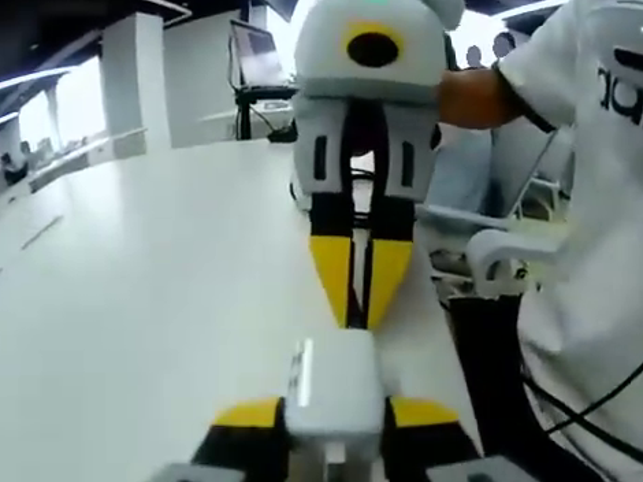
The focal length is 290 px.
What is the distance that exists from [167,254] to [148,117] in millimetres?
4342

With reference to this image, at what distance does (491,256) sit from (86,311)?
52.5cm

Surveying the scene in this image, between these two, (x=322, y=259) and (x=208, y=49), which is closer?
(x=322, y=259)

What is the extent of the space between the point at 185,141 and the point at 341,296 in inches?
211.27

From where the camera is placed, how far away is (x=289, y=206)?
323 mm

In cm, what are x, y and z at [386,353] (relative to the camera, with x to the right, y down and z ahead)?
(3.5, 6.1, 14.5)

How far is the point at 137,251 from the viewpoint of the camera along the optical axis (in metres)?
0.250

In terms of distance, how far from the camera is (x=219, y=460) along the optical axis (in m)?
0.058

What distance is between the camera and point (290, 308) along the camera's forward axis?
17.9 centimetres

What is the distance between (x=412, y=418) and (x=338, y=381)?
30 millimetres

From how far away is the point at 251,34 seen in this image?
0.753 meters

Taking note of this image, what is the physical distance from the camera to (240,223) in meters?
0.288

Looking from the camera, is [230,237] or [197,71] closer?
[230,237]

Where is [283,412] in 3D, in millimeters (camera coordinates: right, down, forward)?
(-13, 58, 85)

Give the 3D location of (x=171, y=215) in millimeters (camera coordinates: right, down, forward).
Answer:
(-184, -34, 320)

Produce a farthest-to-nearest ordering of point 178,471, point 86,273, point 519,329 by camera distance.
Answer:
point 519,329 → point 86,273 → point 178,471

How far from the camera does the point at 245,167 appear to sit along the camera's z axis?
1.583ft

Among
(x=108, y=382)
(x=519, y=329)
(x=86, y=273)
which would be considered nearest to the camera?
(x=108, y=382)

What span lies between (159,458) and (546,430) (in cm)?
33.8

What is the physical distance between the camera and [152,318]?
169 mm

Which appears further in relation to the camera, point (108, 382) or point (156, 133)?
point (156, 133)

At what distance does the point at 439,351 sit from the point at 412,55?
15.6 centimetres

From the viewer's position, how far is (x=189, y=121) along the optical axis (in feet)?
14.371
